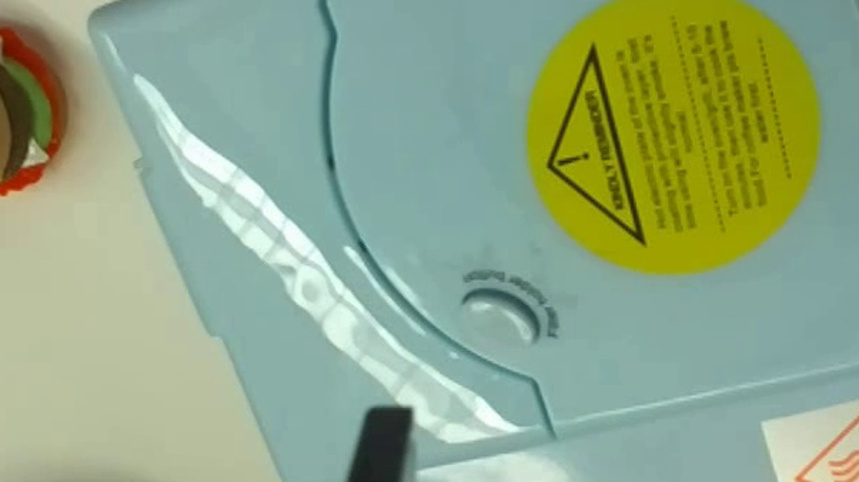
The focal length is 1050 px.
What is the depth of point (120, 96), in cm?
25.7
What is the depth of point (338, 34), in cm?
24.2
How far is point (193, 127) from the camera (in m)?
0.255
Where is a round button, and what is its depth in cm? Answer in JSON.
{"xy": [501, 317], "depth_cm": 25.8}
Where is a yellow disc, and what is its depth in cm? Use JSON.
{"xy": [672, 100], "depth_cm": 23.6}
